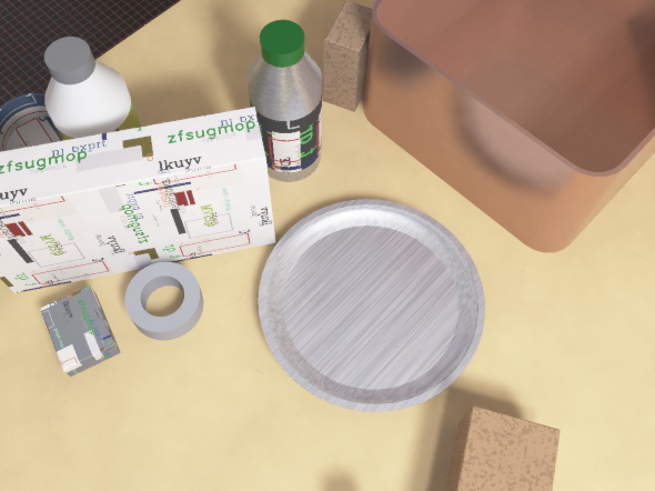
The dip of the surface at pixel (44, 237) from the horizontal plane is 90°.
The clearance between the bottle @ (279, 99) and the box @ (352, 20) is 3.5 centimeters.
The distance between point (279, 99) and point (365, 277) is 15.0 centimeters.
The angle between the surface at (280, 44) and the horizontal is 0°.
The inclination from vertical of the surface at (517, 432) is 90°.
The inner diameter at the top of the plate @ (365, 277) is 15.5 centimeters.
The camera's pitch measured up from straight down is 26°.
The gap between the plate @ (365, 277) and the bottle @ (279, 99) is 3.8 centimeters.
